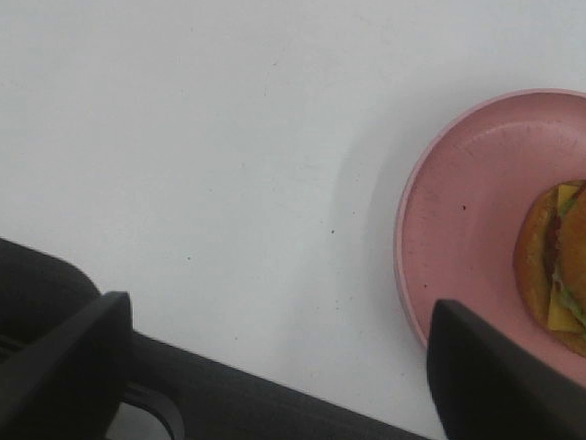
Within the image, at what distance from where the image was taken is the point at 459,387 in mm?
110

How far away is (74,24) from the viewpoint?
32.7cm

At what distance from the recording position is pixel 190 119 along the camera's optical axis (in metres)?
0.324

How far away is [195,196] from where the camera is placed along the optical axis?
0.317 m

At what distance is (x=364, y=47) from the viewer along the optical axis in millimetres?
342

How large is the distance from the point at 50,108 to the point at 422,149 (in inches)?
9.44

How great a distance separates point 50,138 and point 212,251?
12.4cm

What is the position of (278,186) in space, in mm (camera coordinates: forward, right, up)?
(322, -9, 22)

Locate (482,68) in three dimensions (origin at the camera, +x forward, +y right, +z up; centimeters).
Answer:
(34.7, 12.9, 10.4)

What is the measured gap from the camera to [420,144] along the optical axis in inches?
13.18

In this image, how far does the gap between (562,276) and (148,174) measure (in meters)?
0.240

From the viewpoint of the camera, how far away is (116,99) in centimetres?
32.2

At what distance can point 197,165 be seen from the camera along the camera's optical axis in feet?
1.049

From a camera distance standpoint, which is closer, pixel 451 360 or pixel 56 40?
pixel 451 360

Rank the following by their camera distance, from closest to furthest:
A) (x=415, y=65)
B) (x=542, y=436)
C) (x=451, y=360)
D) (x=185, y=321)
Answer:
(x=542, y=436) < (x=451, y=360) < (x=185, y=321) < (x=415, y=65)

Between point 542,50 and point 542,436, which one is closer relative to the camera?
point 542,436

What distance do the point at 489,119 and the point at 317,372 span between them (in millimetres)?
190

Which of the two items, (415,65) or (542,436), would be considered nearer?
(542,436)

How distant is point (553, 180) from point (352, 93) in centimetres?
14.1

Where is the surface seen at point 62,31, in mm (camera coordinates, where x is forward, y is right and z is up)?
(325, -150, 122)

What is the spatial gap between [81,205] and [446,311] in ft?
0.836

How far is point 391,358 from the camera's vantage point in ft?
1.021

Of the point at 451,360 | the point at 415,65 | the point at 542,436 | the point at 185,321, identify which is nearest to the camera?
the point at 542,436
